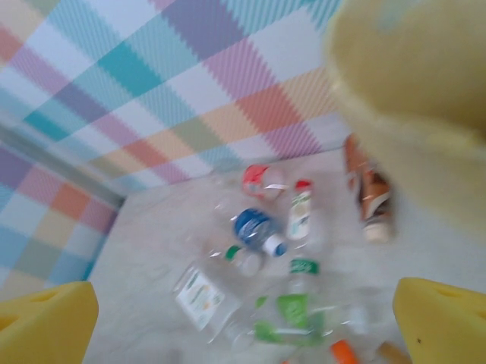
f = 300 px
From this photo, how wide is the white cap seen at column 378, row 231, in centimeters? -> 3.4 cm
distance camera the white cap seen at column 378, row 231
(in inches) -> 15.3 in
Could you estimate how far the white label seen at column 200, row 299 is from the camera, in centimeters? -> 47.2 cm
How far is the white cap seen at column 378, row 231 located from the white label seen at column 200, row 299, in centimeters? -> 28.5 cm
